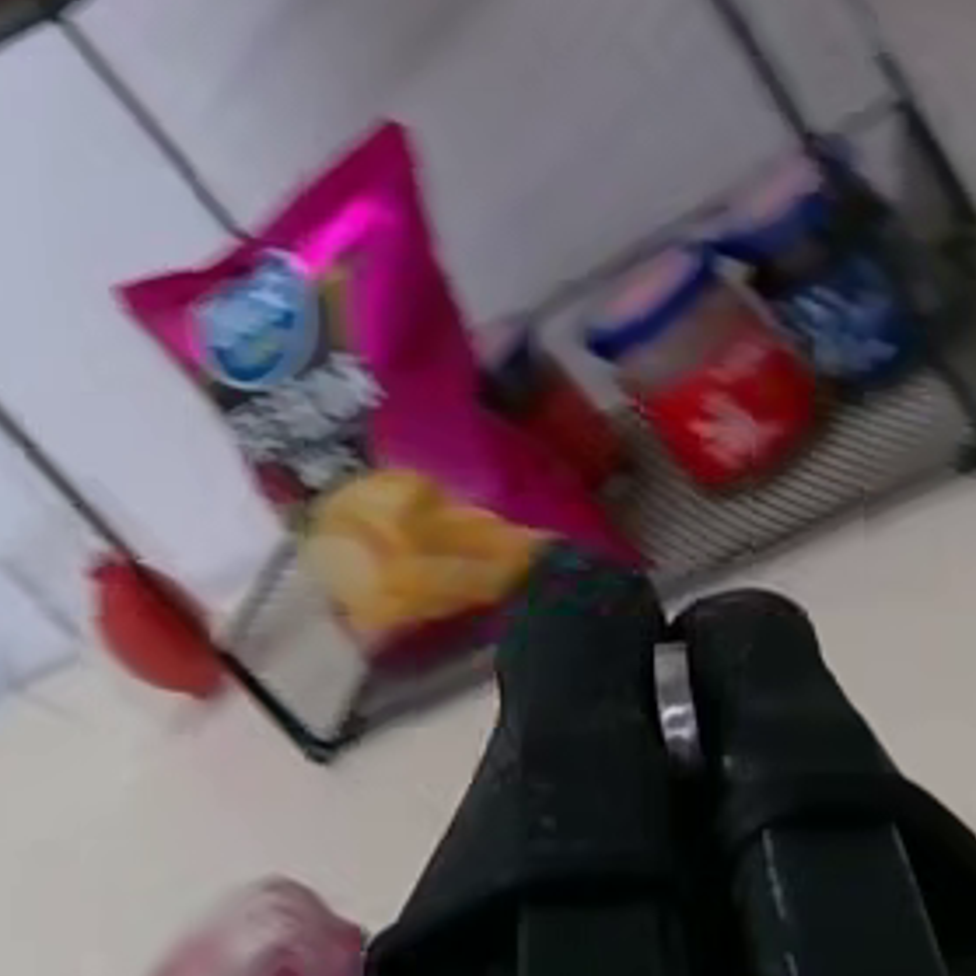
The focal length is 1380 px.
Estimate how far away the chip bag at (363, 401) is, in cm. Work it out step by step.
Real size: about 16.6 cm
Edges: (270, 228), (479, 616)
Apparent size = sqrt((479 - 270)^2 + (616 - 228)^2) = 441 px
Distance = focal length * real size / apparent size = 1380 * 16.6 / 441 = 51.9 cm
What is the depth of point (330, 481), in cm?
51.3
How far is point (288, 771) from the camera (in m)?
0.59
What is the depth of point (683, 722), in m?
0.08
